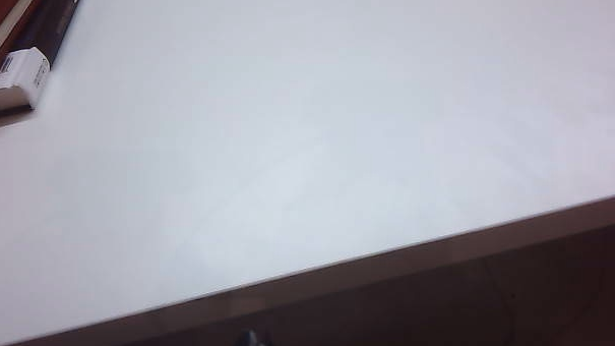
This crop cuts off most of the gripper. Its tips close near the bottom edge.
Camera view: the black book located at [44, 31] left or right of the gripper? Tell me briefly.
Left, no doubt.
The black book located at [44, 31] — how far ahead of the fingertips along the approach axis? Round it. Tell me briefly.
Looks like 33 cm.
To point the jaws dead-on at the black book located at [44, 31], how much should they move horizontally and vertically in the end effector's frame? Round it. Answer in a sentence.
Shift 22 cm to the left and 4 cm down.
